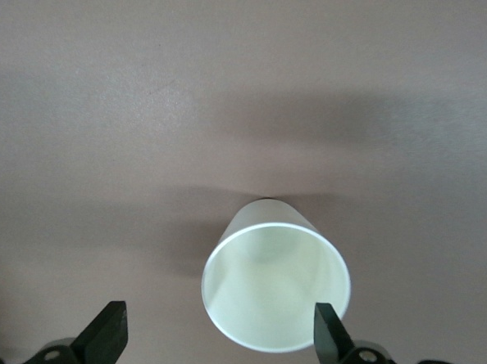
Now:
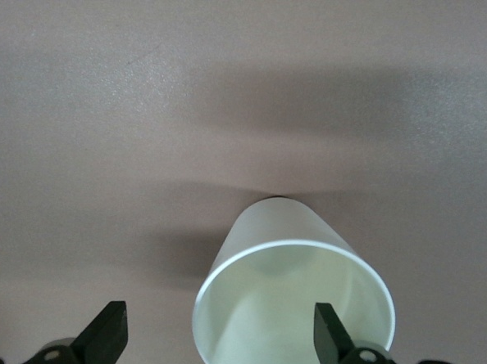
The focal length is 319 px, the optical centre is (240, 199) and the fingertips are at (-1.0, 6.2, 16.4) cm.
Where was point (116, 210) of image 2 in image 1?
[136, 210]
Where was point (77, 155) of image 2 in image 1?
[106, 164]
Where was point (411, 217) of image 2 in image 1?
[380, 215]
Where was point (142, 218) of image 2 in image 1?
[157, 217]
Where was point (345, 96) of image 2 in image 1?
[327, 117]
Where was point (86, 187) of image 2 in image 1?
[112, 191]
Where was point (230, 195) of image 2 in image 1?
[229, 197]
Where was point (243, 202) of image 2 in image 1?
[240, 203]
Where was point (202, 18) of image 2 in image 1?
[209, 59]
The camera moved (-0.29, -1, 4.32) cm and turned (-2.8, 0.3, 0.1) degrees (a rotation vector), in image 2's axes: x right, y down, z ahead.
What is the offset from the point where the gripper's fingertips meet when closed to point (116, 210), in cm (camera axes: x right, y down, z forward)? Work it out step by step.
Match in image 1: (136, 210)
Lens distortion: small
With the camera's turn undone = (136, 210) rotated by (2.8, -0.3, -0.1) degrees = (134, 195)
Disparity in x = 134 - 116 = 18 px
Pixels from centre = 134 - 240 = -106 px
Depth = (focal length × move right - pixels from centre × move ahead) / disparity = (319 × (-0.29) - (-106) × 4.32) / 18 = (-92.51 - (-457.92)) / 18 = 365.41 / 18 = 20.3 cm
Right of the camera = (x - centre x) × depth / focal length = (116 - 240) × 20.3 / 319 = -7.9 cm
Down from the camera = (y - centre y) × depth / focal length = (210 - 199) × 20.3 / 319 = 0.7 cm
Offset = (right, down, depth) - fingertips = (-7.9, 0.7, 20.3) - (-1.0, 6.2, 16.4) = (-6.9, -5.5, 3.9) cm
Is that point where the fingertips would close? no
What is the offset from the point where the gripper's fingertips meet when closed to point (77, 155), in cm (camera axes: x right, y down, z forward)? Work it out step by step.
Match in image 1: (106, 164)
Lens distortion: small
With the camera's turn undone = (106, 164) rotated by (2.8, -0.3, -0.1) degrees = (103, 148)
Disparity in x = 103 - 77 = 26 px
Pixels from centre = 103 - 240 = -137 px
Depth = (focal length × move right - pixels from centre × move ahead) / disparity = (319 × (-0.29) - (-137) × 4.32) / 26 = (-92.51 - (-591.84)) / 26 = 499.33 / 26 = 19.2 cm
Right of the camera = (x - centre x) × depth / focal length = (77 - 240) × 19.2 / 319 = -9.8 cm
Down from the camera = (y - centre y) × depth / focal length = (155 - 199) × 19.2 / 319 = -2.6 cm
Offset = (right, down, depth) - fingertips = (-9.8, -2.6, 19.2) - (-1.0, 6.2, 16.4) = (-8.8, -8.8, 2.8) cm
Is that point where the fingertips would close? no
